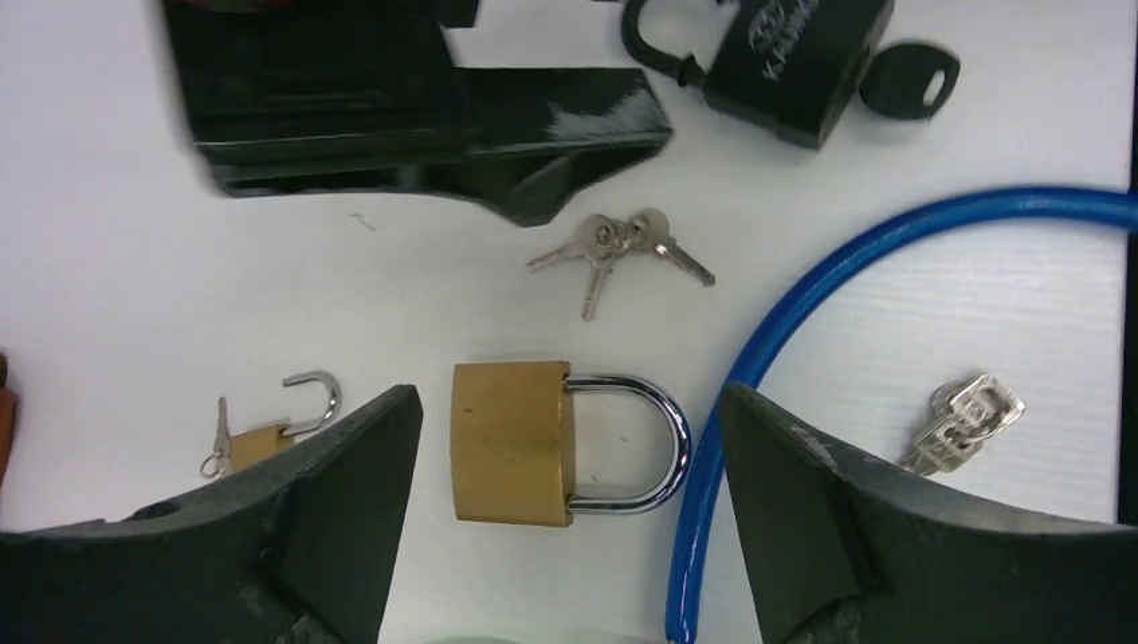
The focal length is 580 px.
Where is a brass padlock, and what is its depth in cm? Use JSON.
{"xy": [510, 460], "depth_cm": 23.5}
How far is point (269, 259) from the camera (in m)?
0.31
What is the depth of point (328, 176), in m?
0.11
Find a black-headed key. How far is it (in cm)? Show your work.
Pixel: (913, 83)
Endpoints: (871, 61), (946, 99)
Apparent size = √((946 − 871)² + (99 − 61)²) = 84 px
True size ≈ 2.7 cm
Depth = focal length × true size ÷ apparent size = 580 × 2.7 ÷ 84 = 18.6 cm
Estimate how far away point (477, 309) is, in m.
0.27
